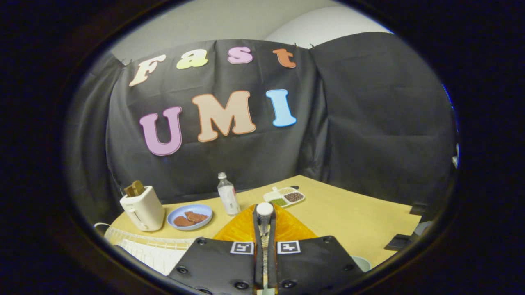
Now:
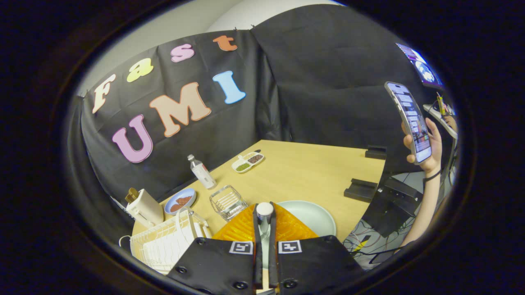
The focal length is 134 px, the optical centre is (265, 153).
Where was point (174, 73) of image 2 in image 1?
[227, 74]
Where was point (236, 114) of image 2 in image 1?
[281, 139]
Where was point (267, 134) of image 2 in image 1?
[306, 169]
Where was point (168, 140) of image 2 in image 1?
[199, 145]
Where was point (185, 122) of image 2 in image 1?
[225, 132]
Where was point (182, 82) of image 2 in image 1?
[233, 87]
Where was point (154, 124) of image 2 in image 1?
[191, 123]
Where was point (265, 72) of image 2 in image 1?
[320, 101]
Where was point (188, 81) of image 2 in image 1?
[239, 88]
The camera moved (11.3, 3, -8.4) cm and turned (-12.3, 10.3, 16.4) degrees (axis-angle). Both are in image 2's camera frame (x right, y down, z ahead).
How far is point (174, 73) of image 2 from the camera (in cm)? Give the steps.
Same point in image 1: (227, 74)
Lens distortion: too large to triangulate
Estimated depth: about 66.5 cm
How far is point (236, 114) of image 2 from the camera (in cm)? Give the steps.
Same point in image 1: (281, 139)
Lens distortion: too large to triangulate
Estimated depth: about 100.7 cm
